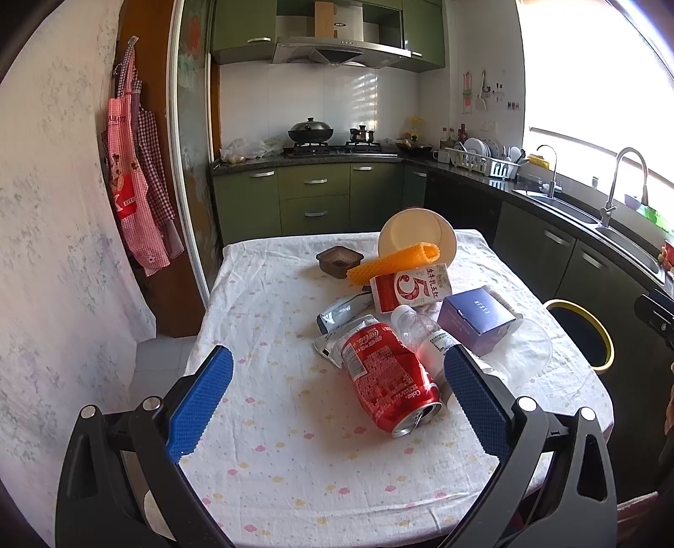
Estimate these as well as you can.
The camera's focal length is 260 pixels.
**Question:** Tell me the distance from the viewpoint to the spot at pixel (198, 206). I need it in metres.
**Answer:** 1.138 m

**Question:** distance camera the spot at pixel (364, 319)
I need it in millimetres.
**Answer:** 317 mm

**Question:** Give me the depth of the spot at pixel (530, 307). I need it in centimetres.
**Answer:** 37.3 cm

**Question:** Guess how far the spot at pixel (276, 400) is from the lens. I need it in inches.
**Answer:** 10.0 in

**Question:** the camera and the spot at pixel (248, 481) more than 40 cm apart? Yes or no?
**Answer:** no

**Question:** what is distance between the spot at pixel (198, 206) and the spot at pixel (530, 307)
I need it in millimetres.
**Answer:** 1351 mm

